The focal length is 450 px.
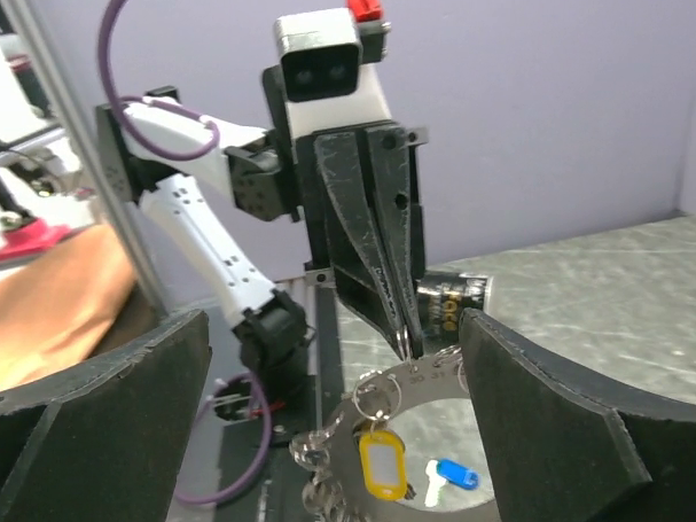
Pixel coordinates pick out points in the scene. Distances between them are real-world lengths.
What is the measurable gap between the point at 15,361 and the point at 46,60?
1.537 ft

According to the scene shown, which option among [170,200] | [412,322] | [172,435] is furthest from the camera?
[170,200]

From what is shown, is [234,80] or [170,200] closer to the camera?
[170,200]

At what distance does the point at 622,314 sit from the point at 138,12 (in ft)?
2.70

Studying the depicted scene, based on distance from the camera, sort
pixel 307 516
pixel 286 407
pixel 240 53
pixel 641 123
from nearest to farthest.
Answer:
pixel 307 516 < pixel 286 407 < pixel 240 53 < pixel 641 123

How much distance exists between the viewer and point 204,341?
14.5cm

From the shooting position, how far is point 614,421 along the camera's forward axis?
0.06 meters

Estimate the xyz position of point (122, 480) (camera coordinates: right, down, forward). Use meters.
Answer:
(-0.047, 0.046, 0.093)

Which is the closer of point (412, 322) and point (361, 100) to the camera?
point (412, 322)

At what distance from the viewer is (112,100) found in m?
0.46

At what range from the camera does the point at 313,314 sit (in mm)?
792

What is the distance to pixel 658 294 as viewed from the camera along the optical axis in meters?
0.67

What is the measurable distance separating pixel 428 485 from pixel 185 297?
0.59 m

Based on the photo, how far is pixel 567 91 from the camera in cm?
76.4

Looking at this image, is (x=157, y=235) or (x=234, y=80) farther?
(x=157, y=235)

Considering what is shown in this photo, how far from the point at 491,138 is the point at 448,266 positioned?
0.24 metres

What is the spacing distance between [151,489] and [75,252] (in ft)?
3.22

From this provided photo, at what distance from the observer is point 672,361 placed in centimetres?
56.1

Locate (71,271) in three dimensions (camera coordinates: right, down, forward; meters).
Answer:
(-0.552, 0.020, 0.894)

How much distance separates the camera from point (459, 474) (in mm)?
479

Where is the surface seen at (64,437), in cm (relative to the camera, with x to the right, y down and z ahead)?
(-4.8, 3.0, 7.5)

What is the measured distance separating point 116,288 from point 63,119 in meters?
0.35

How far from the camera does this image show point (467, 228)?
869mm
